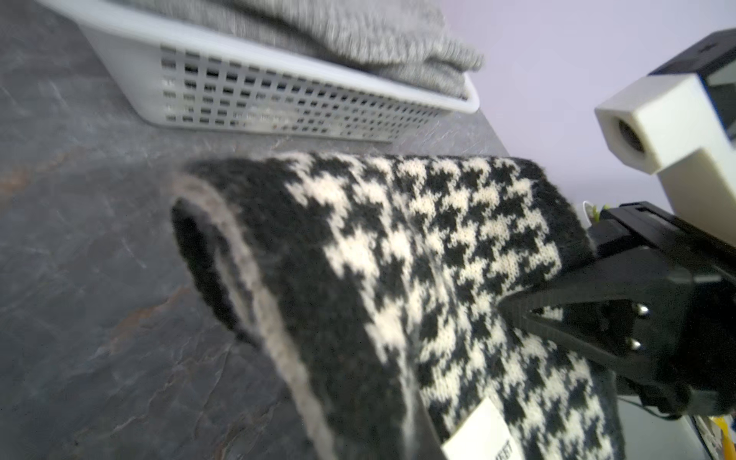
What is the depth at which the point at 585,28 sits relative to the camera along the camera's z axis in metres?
0.471

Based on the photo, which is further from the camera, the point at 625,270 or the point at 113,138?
the point at 113,138

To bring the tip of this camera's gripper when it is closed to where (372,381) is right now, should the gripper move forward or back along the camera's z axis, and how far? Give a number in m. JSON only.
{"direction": "back", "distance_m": 0.028}

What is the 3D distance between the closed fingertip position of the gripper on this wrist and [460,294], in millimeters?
69

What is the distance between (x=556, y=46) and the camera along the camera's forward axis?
0.505 m

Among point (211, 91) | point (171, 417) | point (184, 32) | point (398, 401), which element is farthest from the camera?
point (211, 91)

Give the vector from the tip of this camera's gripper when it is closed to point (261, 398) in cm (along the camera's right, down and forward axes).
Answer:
(-7.0, 5.4, 7.3)

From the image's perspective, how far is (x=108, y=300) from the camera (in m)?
0.148

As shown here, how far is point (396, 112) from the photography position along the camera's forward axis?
0.261 m

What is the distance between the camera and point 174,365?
0.499ft

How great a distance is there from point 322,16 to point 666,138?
18.2 centimetres

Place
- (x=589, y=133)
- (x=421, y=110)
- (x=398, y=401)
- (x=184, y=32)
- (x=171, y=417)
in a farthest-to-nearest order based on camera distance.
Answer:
(x=589, y=133) > (x=421, y=110) > (x=171, y=417) > (x=184, y=32) > (x=398, y=401)

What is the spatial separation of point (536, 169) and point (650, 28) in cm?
50.1

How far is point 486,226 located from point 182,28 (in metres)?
0.184

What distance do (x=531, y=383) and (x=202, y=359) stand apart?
20.2 cm

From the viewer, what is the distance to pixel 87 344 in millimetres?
137

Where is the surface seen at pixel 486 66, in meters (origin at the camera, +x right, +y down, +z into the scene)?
(0.272, -0.346, 0.596)

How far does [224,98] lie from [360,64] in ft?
0.327

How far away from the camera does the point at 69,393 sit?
0.418 feet

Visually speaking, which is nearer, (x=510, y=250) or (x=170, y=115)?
(x=510, y=250)

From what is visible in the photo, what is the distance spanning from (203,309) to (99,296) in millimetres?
52

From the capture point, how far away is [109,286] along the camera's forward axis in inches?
5.91

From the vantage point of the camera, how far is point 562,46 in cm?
49.9

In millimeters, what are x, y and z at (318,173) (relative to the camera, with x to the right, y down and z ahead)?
(-18, -18, 90)

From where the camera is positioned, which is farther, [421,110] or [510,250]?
[421,110]

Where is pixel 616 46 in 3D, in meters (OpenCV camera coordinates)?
(0.434, -0.297, 0.450)

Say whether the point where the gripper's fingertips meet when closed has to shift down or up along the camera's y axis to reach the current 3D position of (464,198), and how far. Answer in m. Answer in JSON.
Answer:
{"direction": "up", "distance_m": 0.066}
